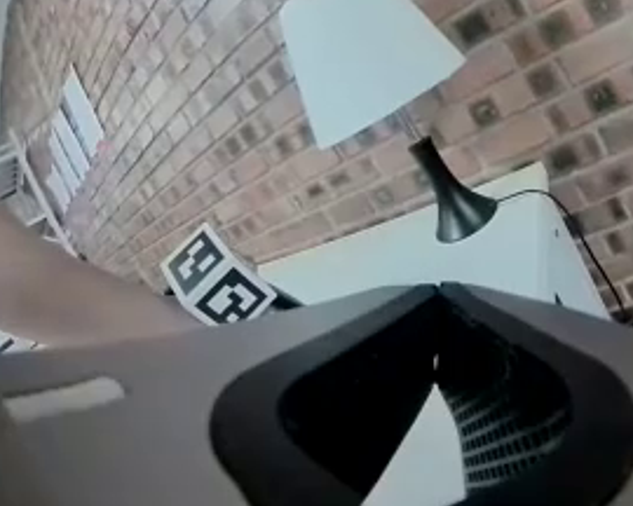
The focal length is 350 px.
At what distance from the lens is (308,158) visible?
27.93 inches

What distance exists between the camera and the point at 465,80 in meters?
0.44

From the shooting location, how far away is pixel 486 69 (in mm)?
409

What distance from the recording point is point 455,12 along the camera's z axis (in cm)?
38.2

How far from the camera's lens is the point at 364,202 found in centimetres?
69.8

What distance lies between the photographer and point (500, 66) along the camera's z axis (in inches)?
15.57

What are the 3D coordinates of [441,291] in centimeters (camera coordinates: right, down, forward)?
(3.6, 1.3, 10.6)

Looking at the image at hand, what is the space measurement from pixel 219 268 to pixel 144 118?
2.809 feet

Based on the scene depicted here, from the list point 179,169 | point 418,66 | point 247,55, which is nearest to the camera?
point 418,66

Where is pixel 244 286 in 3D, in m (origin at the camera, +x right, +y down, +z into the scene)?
(-0.068, 0.033, 0.365)

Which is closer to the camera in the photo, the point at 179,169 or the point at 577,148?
the point at 577,148

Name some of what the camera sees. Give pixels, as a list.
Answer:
- flat white strip [411, 481]

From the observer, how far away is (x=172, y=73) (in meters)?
0.81

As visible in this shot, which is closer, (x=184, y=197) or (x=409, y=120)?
(x=409, y=120)

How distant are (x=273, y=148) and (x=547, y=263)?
0.59 meters

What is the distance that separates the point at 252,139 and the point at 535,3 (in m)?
0.63

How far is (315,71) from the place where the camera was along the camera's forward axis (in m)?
0.35

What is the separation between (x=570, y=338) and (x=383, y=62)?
31.5cm
